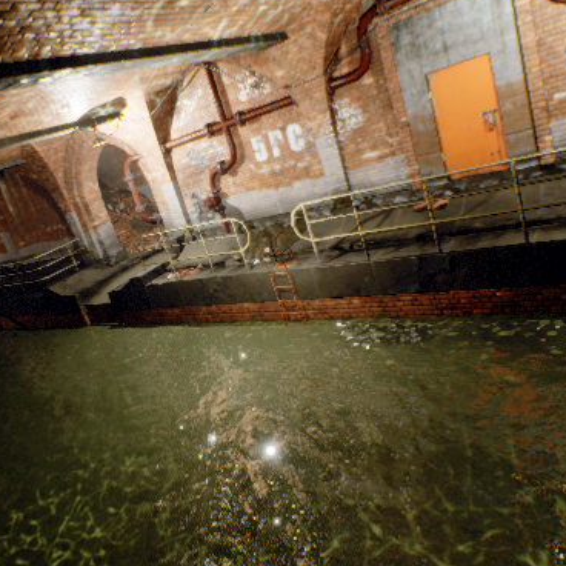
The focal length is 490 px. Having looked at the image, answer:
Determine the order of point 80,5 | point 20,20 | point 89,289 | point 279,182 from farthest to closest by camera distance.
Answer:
1. point 89,289
2. point 279,182
3. point 80,5
4. point 20,20

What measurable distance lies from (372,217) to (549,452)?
536 centimetres

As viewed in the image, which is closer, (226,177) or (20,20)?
(20,20)

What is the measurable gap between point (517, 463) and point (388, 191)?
5.79 metres

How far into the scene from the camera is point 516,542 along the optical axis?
9.18 m

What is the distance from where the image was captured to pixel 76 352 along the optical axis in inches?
633

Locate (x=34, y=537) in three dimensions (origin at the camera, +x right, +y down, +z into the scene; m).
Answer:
(-6.81, 6.96, 12.67)

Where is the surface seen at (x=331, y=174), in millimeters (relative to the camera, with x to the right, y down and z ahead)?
(1003, -2466, 11384)

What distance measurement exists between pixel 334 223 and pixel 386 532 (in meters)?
6.41

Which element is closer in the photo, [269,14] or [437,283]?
[269,14]

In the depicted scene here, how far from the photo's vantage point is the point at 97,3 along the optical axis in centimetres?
461

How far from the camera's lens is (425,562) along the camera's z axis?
9.36m

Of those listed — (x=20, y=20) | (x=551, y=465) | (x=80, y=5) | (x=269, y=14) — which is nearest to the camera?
(x=20, y=20)

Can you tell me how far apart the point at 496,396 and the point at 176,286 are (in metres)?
7.22

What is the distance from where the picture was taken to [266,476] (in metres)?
12.0

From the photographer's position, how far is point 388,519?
1025 cm

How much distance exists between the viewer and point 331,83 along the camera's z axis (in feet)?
34.5

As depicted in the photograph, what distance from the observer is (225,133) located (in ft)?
39.9

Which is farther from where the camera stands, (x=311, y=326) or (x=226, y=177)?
(x=226, y=177)

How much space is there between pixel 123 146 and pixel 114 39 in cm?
917

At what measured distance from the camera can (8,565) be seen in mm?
11920

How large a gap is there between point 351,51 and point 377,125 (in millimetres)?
1585

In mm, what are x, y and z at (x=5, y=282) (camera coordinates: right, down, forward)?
(-12067, -43, 19684)
